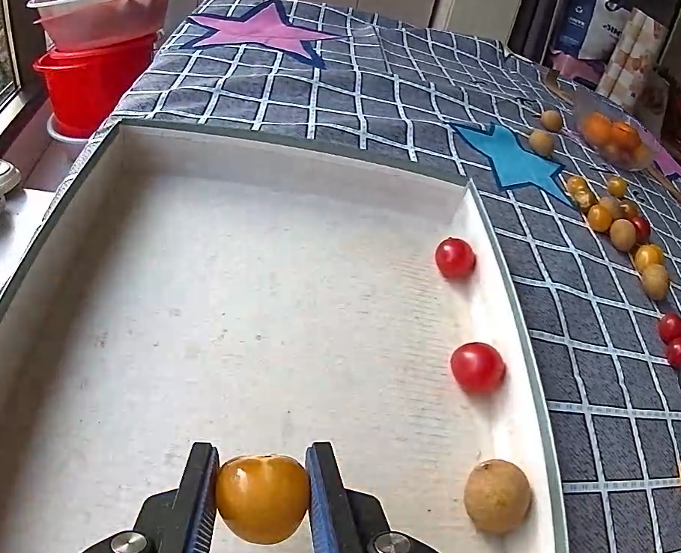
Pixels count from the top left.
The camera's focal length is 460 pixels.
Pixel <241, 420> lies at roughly sixteen centimetres from the camera.
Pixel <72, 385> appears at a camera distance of fifteen centimetres.
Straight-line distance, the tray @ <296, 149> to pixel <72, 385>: seventeen centimetres.
